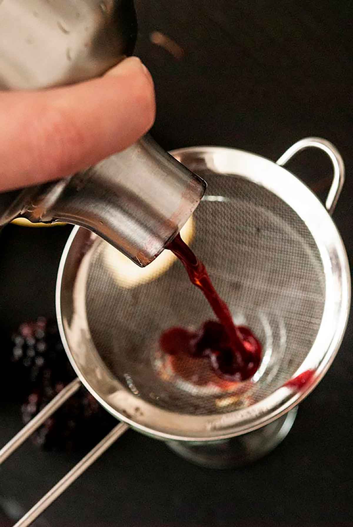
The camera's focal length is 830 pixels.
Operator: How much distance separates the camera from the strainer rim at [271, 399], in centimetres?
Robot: 25.3
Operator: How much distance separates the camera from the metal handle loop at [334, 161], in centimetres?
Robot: 25.5
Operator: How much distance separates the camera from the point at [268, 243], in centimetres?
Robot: 29.3
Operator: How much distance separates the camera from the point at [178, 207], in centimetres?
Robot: 20.8
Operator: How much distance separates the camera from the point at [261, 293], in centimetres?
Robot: 29.7
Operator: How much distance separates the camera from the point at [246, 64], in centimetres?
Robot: 33.3
